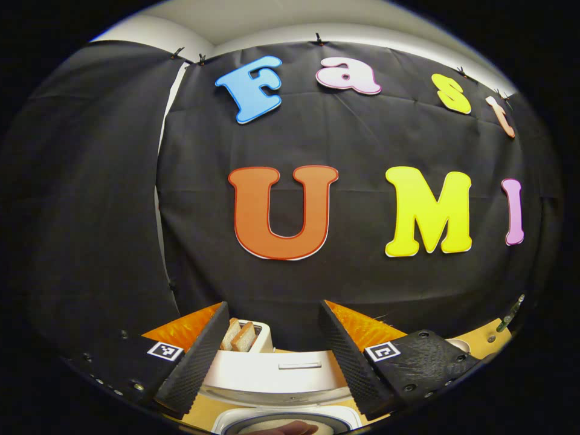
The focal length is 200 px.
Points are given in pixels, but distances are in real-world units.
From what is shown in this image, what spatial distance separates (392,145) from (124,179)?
82.7 cm

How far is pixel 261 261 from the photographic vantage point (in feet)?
1.729

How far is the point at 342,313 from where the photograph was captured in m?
0.122

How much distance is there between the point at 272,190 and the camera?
521mm

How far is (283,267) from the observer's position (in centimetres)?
52.2

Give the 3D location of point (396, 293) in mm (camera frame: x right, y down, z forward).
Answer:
(325, 259, 478)

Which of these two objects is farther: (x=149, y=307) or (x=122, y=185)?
(x=149, y=307)

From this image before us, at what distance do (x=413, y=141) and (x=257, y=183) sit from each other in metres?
0.509

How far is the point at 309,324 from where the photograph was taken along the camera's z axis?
517 mm

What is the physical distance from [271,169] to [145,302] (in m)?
0.654

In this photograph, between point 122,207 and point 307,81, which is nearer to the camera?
point 122,207

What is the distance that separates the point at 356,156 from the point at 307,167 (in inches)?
5.73

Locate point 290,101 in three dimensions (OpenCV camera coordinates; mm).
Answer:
(5, -415, 501)

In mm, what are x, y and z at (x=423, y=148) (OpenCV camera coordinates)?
(418, -244, 458)

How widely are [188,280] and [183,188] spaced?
1.160 feet

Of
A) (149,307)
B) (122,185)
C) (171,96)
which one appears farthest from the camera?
(171,96)

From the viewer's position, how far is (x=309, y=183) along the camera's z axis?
511 millimetres

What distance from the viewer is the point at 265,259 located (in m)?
0.526

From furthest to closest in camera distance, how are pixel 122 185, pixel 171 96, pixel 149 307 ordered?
pixel 171 96, pixel 149 307, pixel 122 185

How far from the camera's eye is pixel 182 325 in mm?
91

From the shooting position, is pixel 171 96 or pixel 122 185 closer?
pixel 122 185

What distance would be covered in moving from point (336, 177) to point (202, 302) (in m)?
0.635

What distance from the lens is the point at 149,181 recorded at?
0.493 metres
